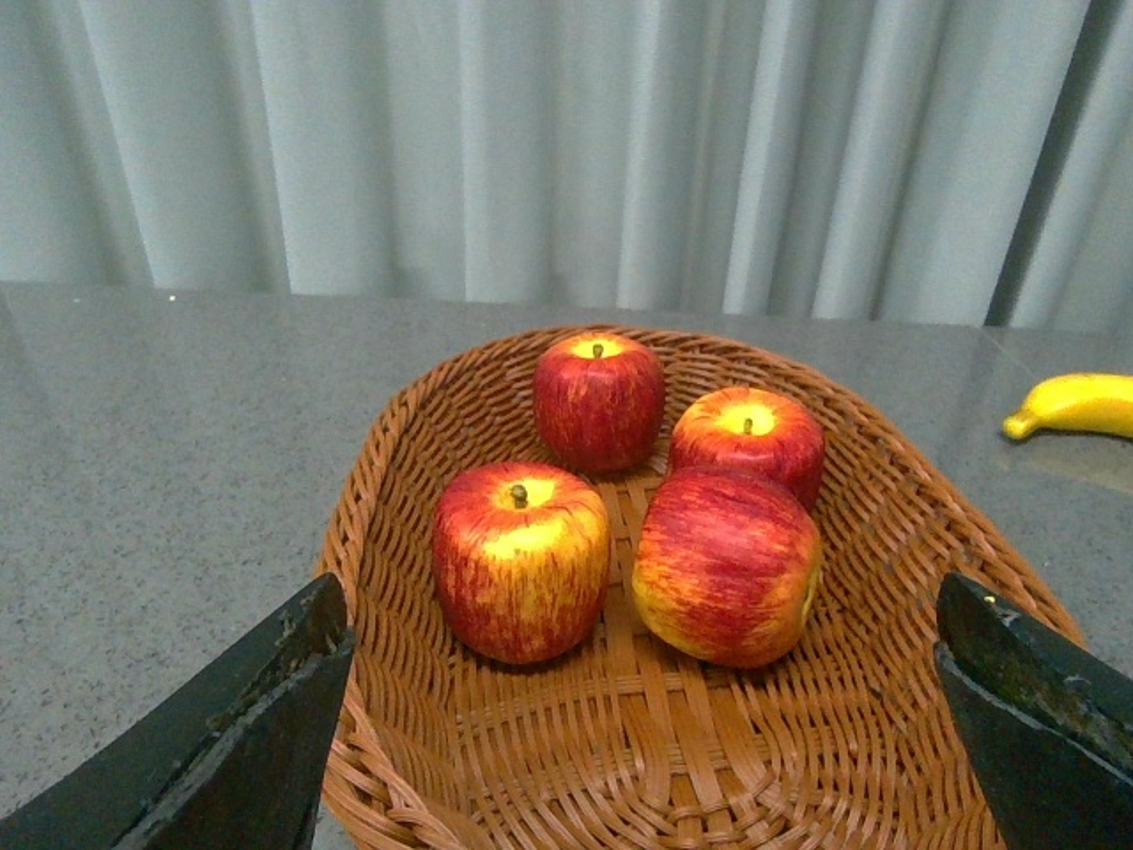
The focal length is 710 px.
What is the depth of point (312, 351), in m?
0.546
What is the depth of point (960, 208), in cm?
61.0
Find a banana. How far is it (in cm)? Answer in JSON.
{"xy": [1084, 399], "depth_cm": 45.4}
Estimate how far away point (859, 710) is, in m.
0.252
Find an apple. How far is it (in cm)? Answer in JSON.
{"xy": [730, 549], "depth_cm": 23.7}
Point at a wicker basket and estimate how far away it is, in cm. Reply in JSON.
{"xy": [620, 744], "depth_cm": 23.9}
